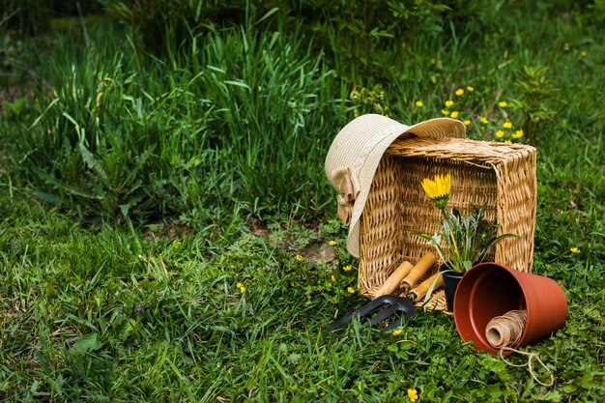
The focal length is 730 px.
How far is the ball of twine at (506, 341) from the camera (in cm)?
240.6
